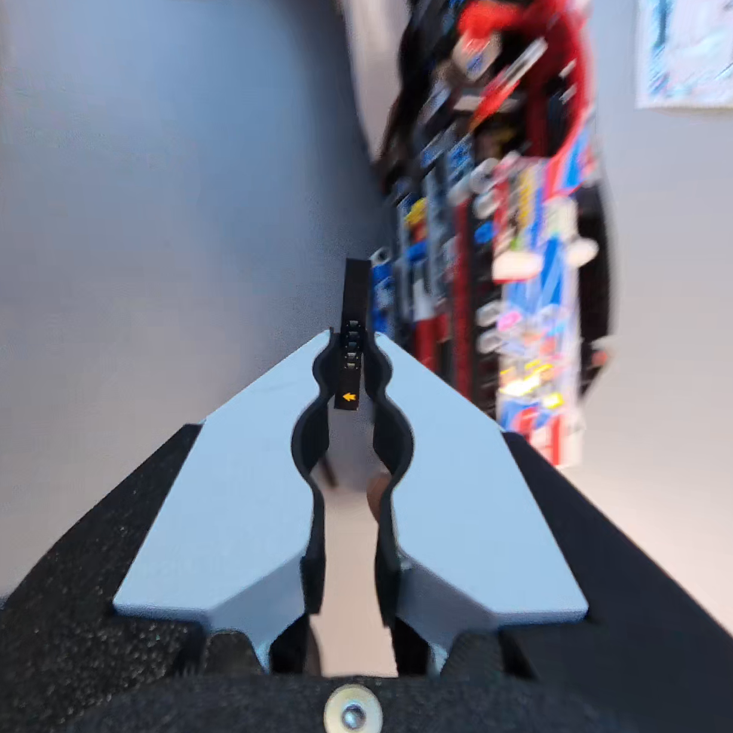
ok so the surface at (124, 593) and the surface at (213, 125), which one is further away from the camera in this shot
surface at (213, 125)
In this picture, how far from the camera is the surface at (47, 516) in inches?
9.3
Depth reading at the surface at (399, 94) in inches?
7.5
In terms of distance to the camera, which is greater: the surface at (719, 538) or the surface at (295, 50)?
surface at (719, 538)
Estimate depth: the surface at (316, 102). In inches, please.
10.5
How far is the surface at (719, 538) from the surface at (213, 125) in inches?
15.2
